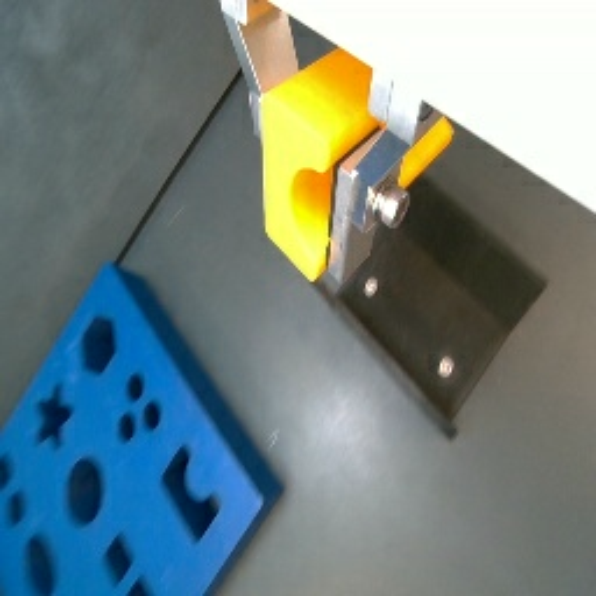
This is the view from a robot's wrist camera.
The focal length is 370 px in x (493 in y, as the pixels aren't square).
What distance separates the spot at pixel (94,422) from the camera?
It's about 0.33 m away.
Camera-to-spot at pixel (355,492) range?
0.30 m from the camera.
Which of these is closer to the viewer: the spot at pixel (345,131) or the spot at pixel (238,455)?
The spot at pixel (345,131), it seems.
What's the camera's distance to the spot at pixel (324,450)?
It's roughly 0.31 m from the lens.
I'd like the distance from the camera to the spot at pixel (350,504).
I'd estimate 0.30 m.
